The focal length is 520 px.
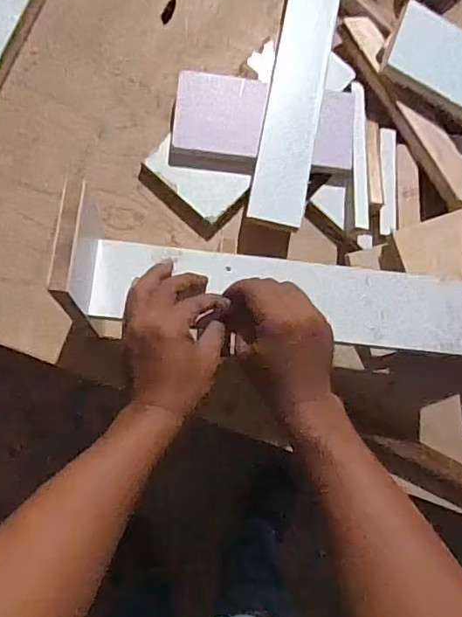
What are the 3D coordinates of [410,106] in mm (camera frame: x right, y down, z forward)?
(220, -248, 661)

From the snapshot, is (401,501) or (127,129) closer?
(401,501)

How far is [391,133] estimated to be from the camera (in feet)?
2.205

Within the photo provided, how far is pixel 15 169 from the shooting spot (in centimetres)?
62.1

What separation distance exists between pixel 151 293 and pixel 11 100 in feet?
1.141

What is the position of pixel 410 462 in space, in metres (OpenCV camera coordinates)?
(0.207, 0.180, 0.617)

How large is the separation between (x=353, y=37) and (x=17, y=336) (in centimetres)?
56.1

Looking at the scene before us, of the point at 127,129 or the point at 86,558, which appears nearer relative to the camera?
the point at 86,558

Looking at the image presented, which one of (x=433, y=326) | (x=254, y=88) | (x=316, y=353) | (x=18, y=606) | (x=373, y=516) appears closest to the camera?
(x=18, y=606)

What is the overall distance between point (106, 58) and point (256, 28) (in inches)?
7.83

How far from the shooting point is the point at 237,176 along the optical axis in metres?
0.633

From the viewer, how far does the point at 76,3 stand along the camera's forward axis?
667mm

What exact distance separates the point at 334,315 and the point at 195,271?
0.149 meters

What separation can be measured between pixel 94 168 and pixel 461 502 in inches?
23.23

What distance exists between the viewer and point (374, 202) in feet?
2.081

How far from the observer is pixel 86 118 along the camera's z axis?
2.130 feet

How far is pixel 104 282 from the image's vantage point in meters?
0.514

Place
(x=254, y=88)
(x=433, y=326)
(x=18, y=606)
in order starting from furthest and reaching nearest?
(x=254, y=88) > (x=433, y=326) > (x=18, y=606)

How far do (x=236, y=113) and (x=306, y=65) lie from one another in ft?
0.327

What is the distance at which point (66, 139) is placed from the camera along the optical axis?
640 mm

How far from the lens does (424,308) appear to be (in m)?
0.548

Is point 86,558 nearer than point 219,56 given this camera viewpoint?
Yes

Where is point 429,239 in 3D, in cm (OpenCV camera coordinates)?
(22.2, -7.7, 60.3)
